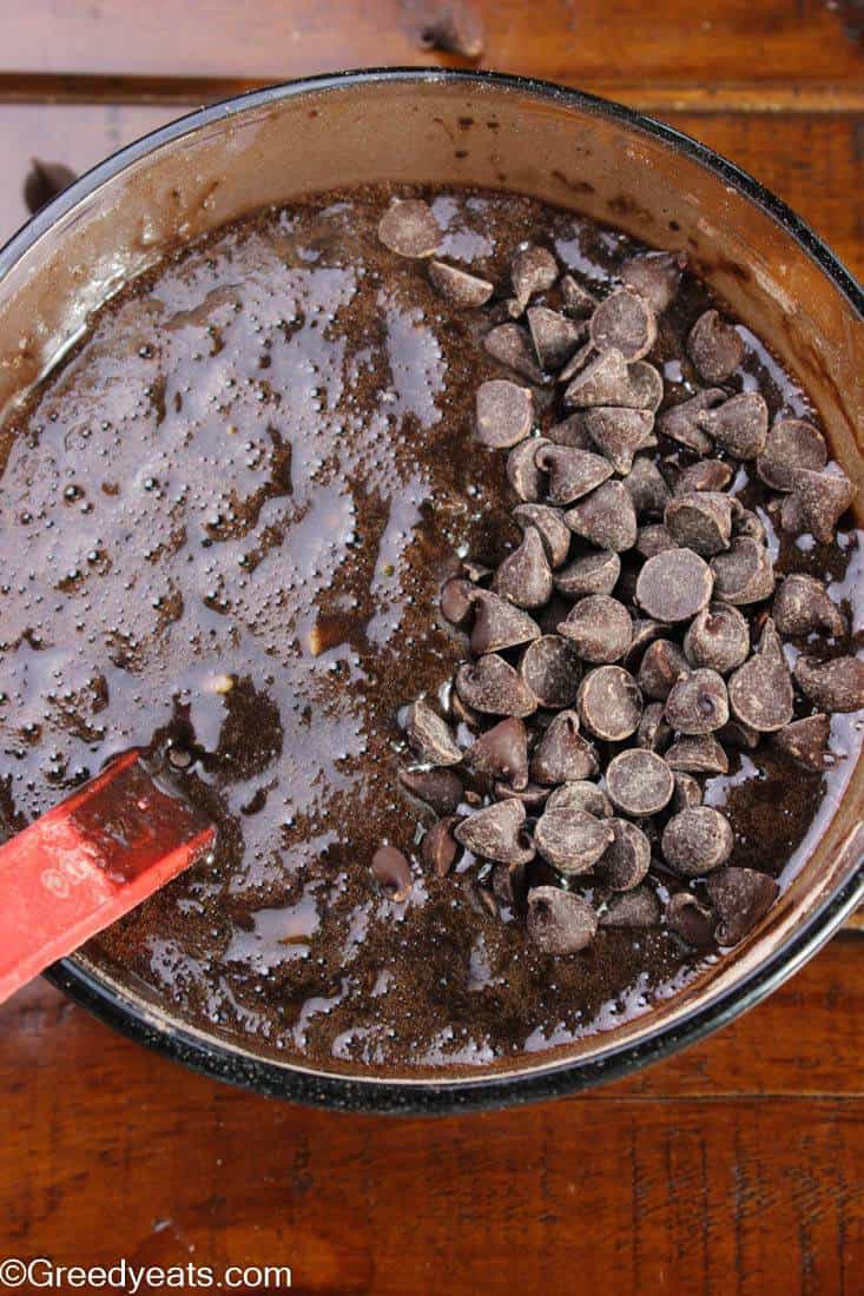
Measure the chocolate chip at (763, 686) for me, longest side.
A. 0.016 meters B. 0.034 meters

A

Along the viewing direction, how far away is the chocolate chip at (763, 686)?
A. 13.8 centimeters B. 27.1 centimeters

B

